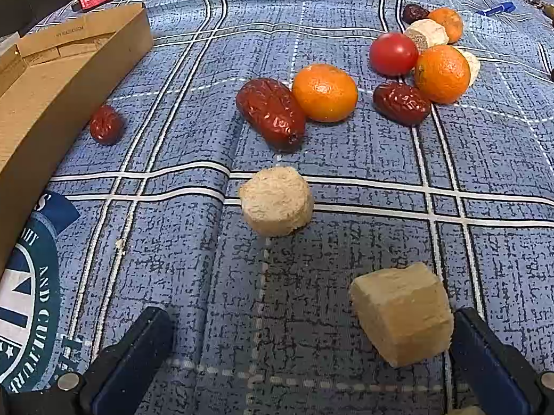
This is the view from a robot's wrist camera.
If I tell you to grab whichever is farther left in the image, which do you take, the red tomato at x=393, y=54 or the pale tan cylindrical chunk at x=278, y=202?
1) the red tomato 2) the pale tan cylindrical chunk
2)
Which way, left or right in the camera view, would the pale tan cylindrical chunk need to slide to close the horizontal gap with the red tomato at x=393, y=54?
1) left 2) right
2)
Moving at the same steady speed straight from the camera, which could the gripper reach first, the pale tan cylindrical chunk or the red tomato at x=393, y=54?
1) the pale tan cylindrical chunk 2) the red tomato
1)
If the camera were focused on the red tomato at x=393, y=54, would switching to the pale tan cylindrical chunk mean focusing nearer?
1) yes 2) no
1)
